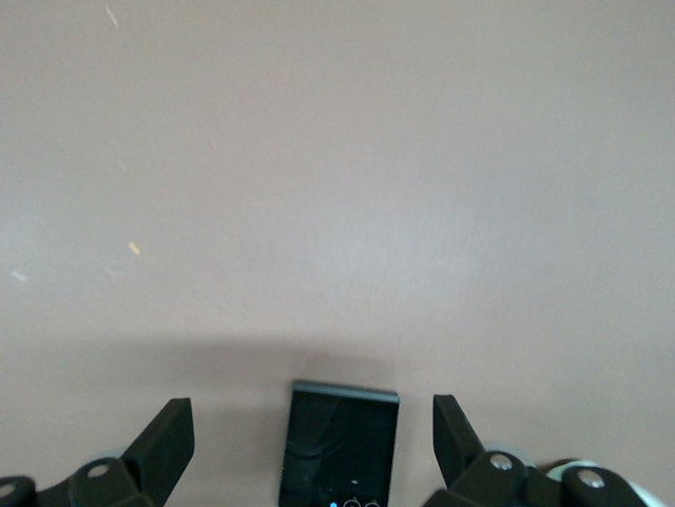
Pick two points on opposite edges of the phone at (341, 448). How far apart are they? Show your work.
True span ≈ 7.1 cm
Opposite edges: (285, 442), (392, 455)
Apparent span = √((392 − 285)² + (455 − 442)²) = 108 px
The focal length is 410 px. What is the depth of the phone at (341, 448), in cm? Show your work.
Depth = focal length × true span / apparent span = 410 × 7.1 / 108 = 27.0 cm
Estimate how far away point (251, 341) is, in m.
0.280
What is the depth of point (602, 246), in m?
0.286
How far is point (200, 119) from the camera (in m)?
0.294
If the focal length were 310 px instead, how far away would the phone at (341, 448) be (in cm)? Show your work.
Depth = focal length × true span / apparent span = 310 × 7.1 / 108 = 20.4 cm
